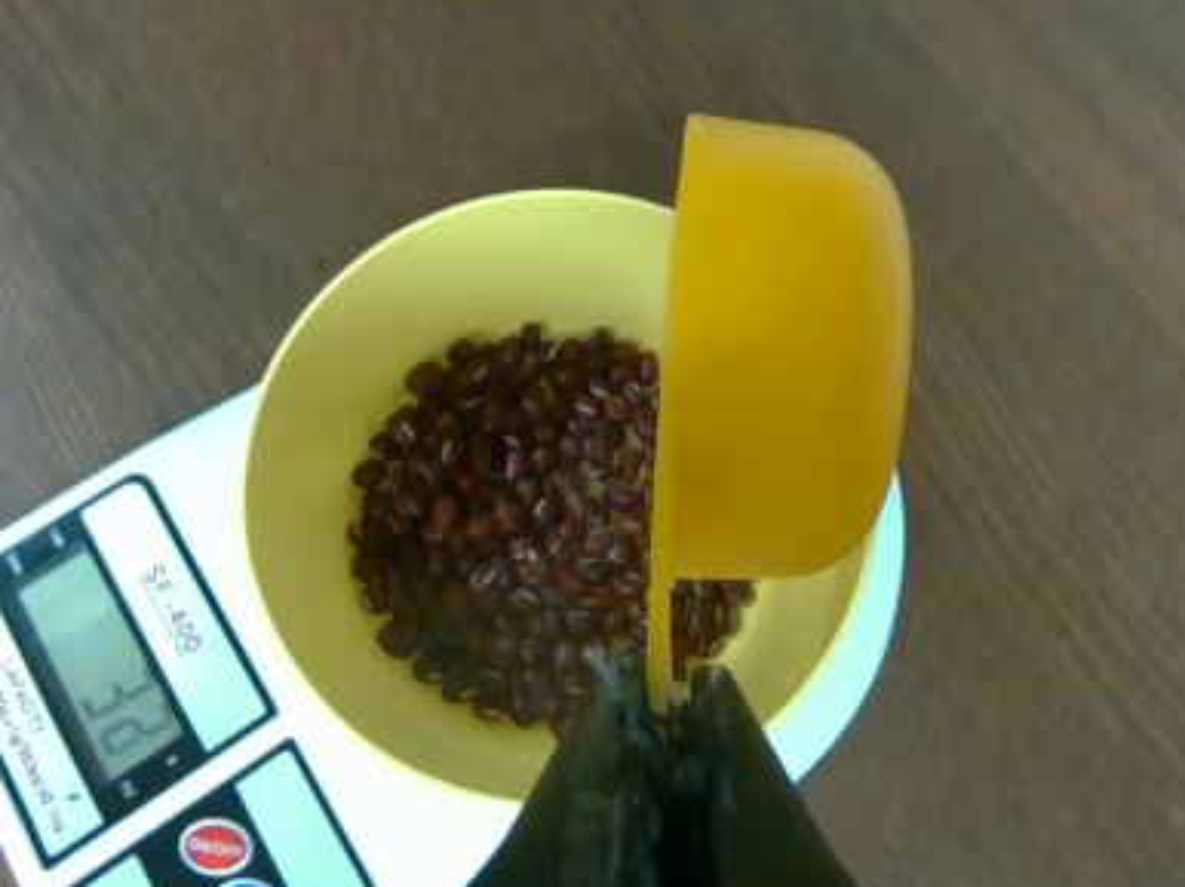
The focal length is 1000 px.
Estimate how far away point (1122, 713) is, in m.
0.27
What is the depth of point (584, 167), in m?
0.31
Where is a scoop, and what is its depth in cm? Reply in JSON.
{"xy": [793, 262], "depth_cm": 11.4}
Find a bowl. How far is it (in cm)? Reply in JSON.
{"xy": [514, 259], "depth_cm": 22.2}
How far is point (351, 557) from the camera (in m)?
0.21
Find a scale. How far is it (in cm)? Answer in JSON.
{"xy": [173, 778], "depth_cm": 21.7}
